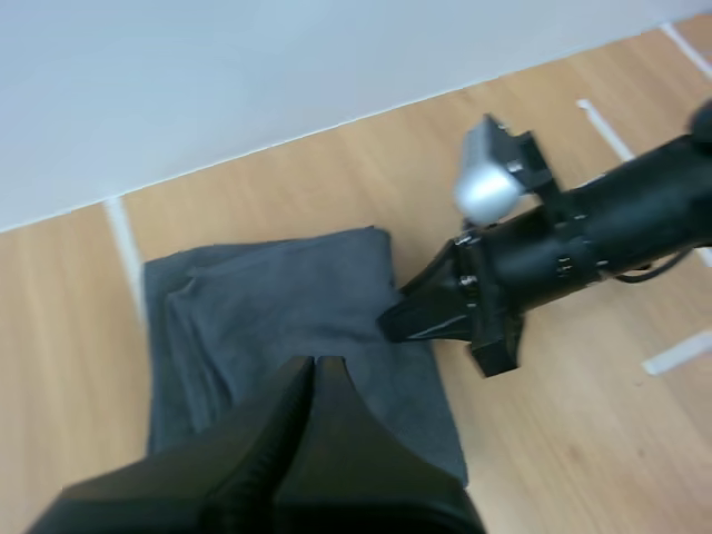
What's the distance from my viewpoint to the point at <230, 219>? About 13.9 in
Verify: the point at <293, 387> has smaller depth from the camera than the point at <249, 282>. Yes
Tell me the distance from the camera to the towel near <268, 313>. About 12.7 in
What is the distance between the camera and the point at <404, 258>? About 13.8 in
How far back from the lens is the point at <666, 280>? About 14.3 in
